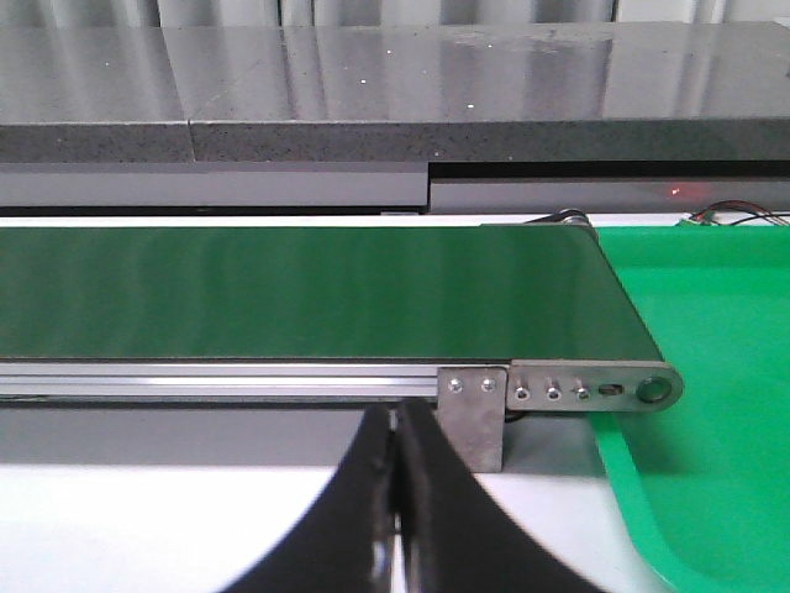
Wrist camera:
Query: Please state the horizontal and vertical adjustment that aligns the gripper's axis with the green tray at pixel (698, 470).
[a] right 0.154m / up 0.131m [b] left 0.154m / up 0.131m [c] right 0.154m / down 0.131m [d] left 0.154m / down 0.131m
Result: [c]
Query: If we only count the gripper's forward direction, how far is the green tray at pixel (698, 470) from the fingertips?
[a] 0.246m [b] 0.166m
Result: [b]
